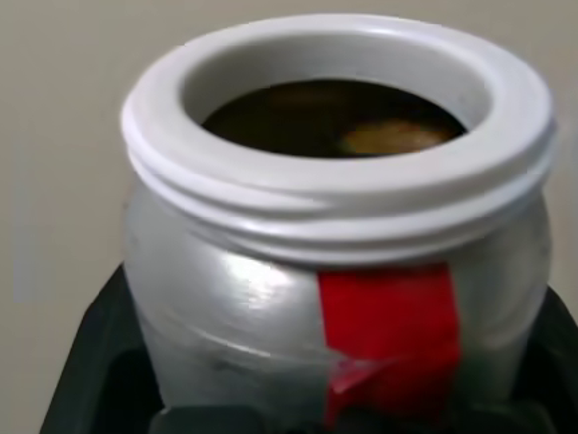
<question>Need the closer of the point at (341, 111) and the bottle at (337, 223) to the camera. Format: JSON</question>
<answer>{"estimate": "bottle at (337, 223)"}</answer>
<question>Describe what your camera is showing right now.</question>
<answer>A silver-grey container with a thick white rim and a strip of red on its side sits close to the camera, with black parts around its base and a plain beige-grey background behind it.</answer>
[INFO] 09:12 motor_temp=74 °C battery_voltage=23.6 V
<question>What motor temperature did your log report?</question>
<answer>The log reported a motor temperature of 74 °C.</answer>
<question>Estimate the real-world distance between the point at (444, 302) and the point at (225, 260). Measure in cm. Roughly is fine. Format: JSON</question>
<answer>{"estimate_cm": 3}</answer>
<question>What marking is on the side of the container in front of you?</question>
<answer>A red vertical strip.</answer>
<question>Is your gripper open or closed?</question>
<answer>I can't tell from this view.</answer>
